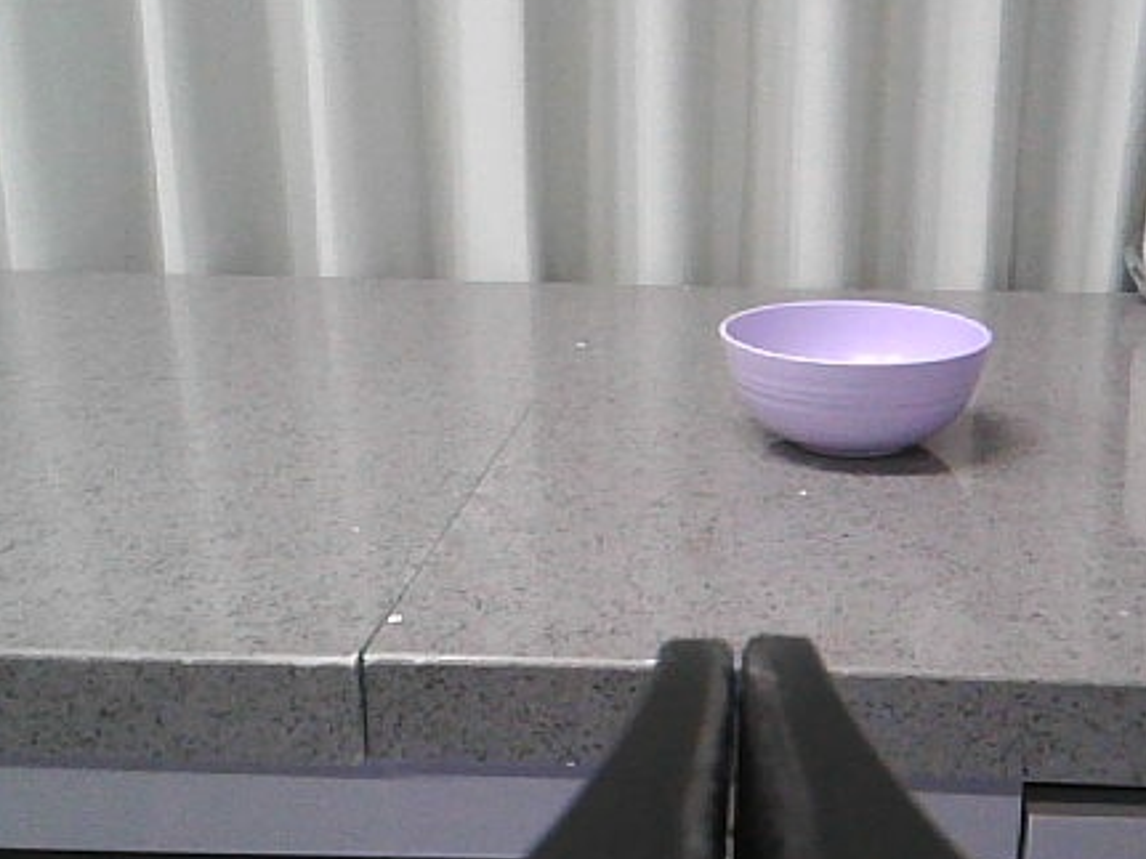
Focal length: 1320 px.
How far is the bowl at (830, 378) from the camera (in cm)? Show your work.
True span ~ 11.6 cm
Endpoints: (732, 378), (977, 378)
Span in the image = 977 - 732 = 245 px
Depth = focal length * true span / span in the image = 1320 * 11.6 / 245 = 62.5 cm
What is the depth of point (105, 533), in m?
0.55
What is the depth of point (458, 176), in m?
1.07
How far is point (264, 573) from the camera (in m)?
0.51
